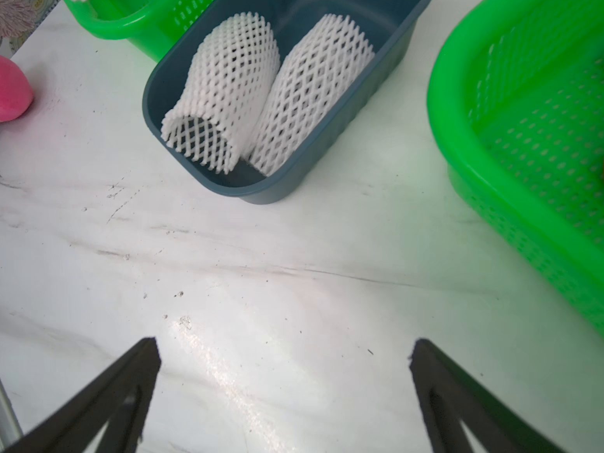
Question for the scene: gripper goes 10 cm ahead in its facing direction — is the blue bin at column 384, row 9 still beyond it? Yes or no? yes
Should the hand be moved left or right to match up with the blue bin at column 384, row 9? right
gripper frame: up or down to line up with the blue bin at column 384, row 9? up
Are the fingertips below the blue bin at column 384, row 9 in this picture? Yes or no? yes
